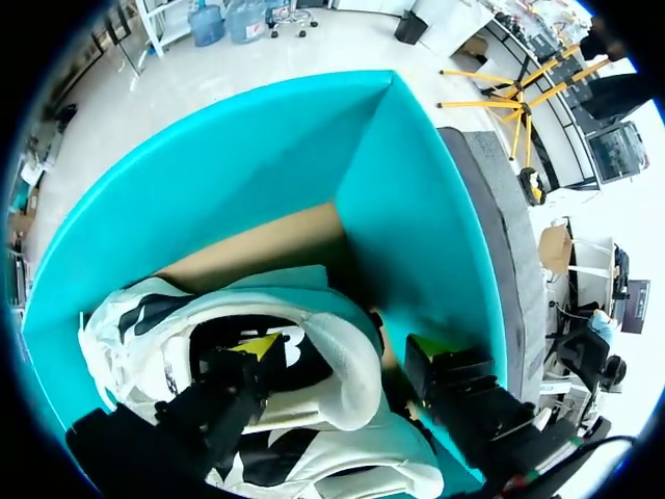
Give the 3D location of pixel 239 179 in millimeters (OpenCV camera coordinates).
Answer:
(-54, -38, 95)

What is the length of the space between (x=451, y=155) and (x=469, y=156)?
0.111 feet

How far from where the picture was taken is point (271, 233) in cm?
17.5

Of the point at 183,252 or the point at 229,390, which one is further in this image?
the point at 183,252

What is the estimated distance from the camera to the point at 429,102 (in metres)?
1.167

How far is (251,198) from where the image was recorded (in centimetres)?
12.0

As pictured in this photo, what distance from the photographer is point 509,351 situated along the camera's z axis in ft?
0.808

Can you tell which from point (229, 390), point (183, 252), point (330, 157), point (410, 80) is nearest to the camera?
point (229, 390)

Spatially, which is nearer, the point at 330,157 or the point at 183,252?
the point at 330,157

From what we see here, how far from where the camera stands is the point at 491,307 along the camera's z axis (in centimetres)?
6.7

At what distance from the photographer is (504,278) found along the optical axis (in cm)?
24.2

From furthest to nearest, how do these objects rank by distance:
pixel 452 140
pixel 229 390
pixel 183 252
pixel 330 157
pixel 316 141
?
pixel 452 140, pixel 183 252, pixel 330 157, pixel 316 141, pixel 229 390

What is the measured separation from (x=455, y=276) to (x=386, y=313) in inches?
3.95

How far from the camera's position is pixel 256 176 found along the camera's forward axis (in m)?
0.100

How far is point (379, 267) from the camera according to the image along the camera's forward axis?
15.0 cm

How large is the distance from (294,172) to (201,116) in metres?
0.068

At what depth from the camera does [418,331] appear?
0.418 ft

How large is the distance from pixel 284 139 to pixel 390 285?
0.358 feet

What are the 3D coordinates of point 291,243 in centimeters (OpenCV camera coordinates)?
(-4.8, -1.0, 17.9)

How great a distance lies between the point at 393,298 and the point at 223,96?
1.425 meters

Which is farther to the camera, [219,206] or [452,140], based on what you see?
[452,140]

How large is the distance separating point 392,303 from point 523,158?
7.294ft

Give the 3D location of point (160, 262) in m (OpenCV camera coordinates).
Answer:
(-0.160, 0.006, 0.135)
